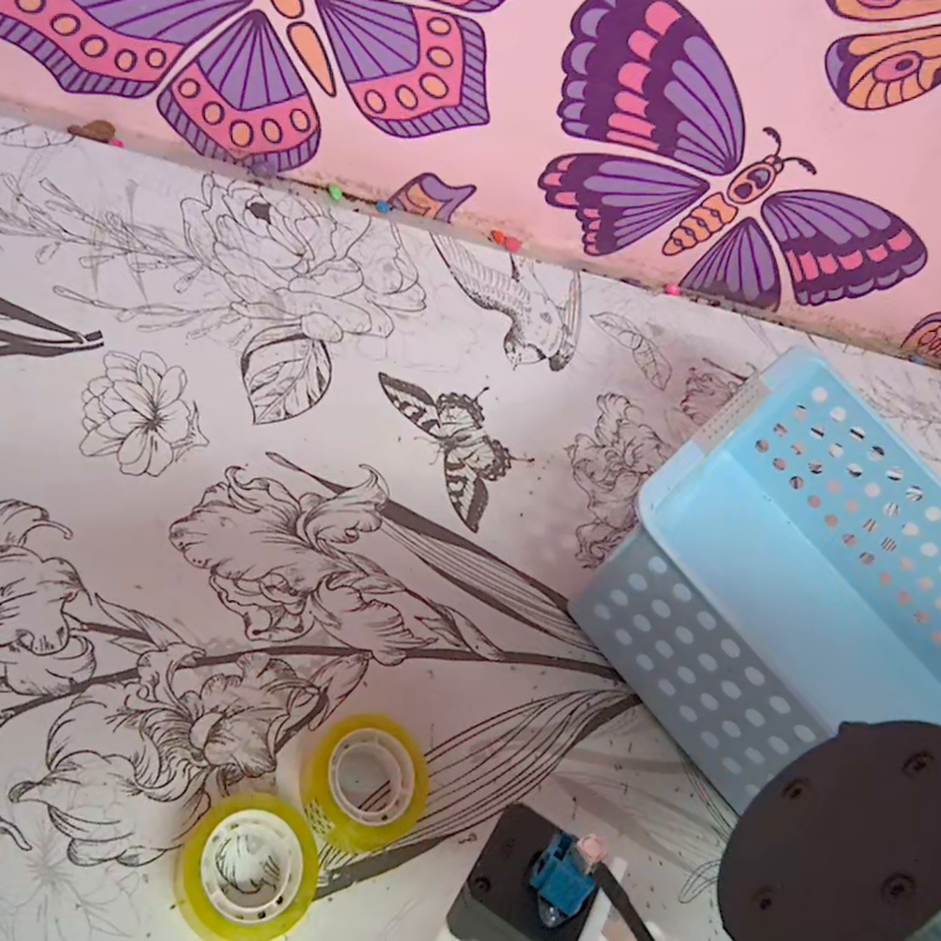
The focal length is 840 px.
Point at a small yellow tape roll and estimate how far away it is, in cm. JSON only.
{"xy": [368, 776], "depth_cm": 34.3}
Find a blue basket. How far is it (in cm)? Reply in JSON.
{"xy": [807, 594], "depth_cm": 49.7}
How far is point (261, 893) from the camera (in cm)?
30.5
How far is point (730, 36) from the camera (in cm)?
48.6
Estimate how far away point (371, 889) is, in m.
0.32
